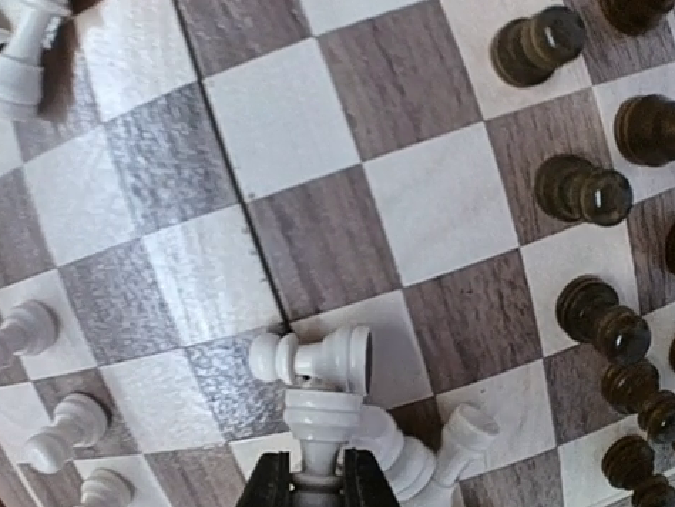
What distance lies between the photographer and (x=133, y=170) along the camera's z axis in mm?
110

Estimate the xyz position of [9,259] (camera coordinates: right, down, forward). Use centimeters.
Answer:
(-9.5, 0.4, 11.9)

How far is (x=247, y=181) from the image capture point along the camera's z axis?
109mm

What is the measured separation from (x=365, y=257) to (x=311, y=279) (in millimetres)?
14

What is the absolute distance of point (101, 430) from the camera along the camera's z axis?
126mm

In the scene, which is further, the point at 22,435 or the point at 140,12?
the point at 22,435

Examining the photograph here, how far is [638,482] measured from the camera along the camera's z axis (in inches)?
4.20

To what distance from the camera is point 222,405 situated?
0.123 m

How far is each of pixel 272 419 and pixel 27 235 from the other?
8.5cm

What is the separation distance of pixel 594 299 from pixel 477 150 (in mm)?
44

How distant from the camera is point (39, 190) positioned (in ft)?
0.371

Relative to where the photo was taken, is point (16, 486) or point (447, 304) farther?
point (16, 486)

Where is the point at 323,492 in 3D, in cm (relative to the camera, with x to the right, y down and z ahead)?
(-0.2, 4.6, 8.5)

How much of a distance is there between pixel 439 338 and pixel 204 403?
6.4 centimetres

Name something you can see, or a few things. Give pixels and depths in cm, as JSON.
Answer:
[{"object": "white pawn", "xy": [315, 358], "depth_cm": 10.6}]

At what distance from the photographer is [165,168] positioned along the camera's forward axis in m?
0.109

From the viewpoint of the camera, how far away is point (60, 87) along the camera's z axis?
0.106 metres
